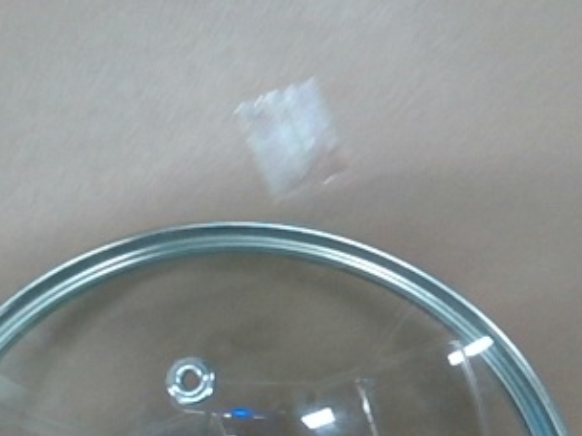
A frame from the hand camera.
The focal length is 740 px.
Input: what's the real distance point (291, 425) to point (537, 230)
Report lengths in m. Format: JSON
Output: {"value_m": 0.103}
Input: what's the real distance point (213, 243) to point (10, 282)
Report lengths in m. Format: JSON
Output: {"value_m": 0.089}
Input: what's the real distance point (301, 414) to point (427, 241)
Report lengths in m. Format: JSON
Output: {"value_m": 0.075}
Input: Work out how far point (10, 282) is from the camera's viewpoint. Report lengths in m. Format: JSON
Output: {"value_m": 0.217}
